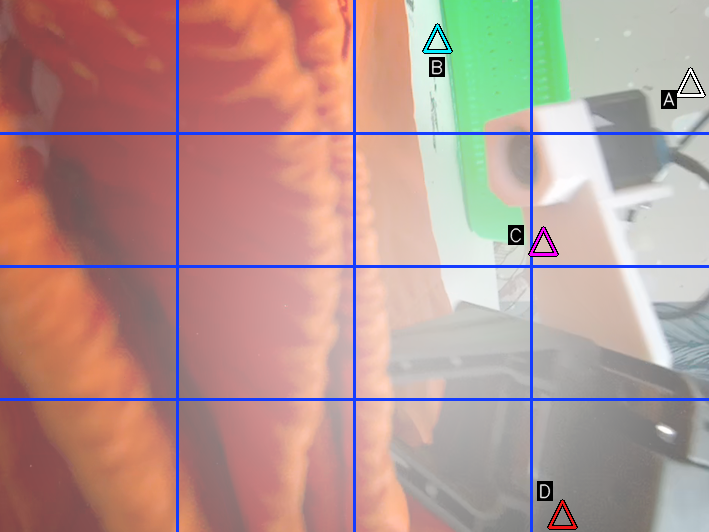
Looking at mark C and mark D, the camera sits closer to mark D.
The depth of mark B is 45.6cm.
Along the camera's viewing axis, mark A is 65.6cm out.
